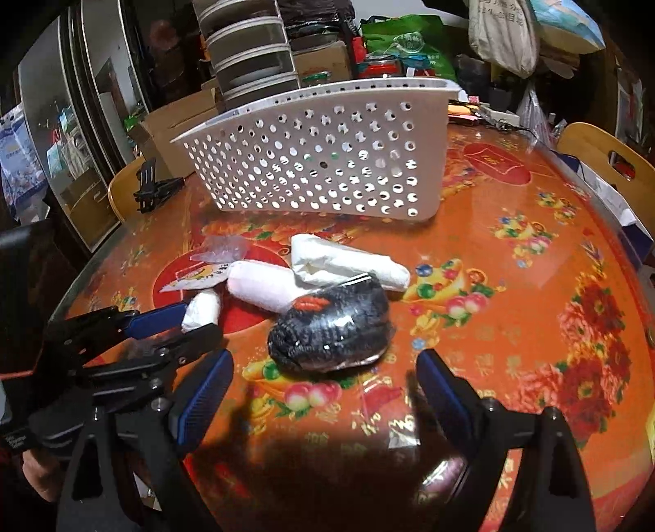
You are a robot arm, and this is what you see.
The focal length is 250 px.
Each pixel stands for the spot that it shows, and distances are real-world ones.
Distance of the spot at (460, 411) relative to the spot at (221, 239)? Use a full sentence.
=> Measured point to point, the spot at (221, 239) and the spot at (460, 411) are 25.3 cm apart.
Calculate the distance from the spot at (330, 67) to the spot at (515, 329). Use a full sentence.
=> Measured point to point, the spot at (330, 67) and the spot at (515, 329) are 109.4 cm apart.
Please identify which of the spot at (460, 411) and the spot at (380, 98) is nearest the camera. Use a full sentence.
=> Depth-wise, of the spot at (460, 411) and the spot at (380, 98), the nearer is the spot at (460, 411).
